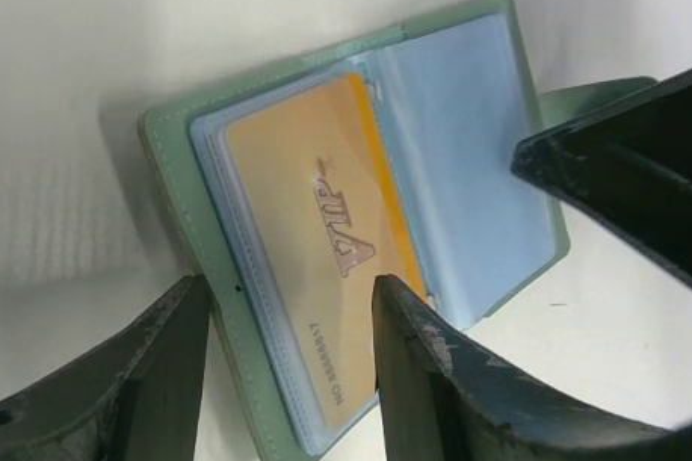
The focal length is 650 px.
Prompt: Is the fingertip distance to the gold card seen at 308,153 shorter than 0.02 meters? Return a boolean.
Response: False

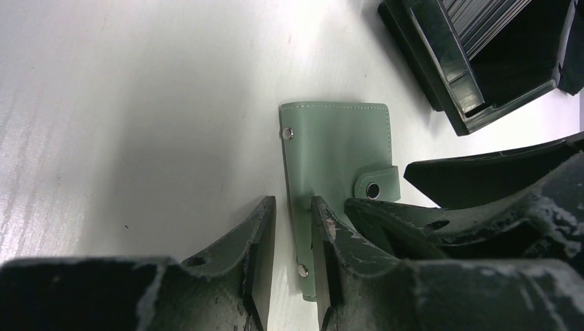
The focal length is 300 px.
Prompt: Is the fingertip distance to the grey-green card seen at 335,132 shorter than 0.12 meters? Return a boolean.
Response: True

